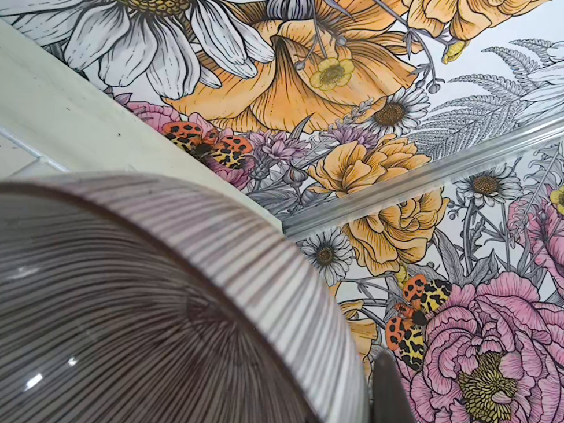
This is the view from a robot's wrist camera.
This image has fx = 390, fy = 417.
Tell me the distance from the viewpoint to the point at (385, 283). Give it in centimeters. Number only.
77.0
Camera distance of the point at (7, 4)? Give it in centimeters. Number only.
42.6
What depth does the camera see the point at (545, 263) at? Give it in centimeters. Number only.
62.9
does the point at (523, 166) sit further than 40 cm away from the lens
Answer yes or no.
Yes
